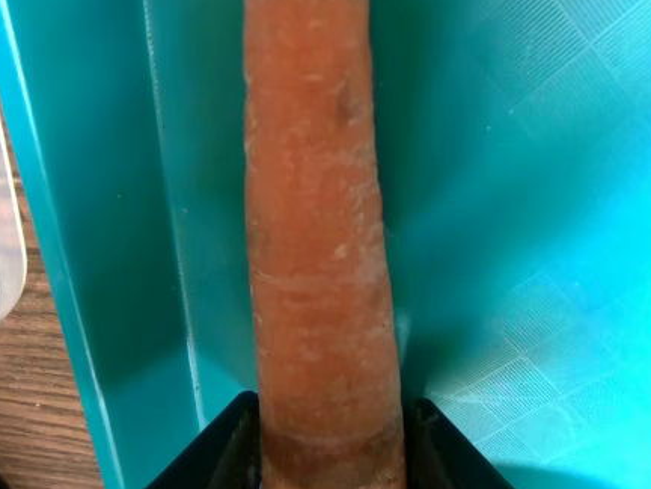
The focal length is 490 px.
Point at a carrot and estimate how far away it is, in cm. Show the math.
Position in the image: (332, 436)
Edge pixels: (249, 247), (383, 238)
Span in pixels = √((383 − 249)² + (247 − 238)²) = 134 px
Physical span ≈ 2.1 cm
Distance from the camera = focal length × physical span / span in pixels = 490 × 2.1 / 134 = 7.7 cm
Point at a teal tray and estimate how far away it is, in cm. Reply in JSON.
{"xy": [597, 98], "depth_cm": 7.0}
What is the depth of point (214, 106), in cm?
7.9
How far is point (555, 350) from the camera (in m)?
0.09
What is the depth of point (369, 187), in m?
0.07
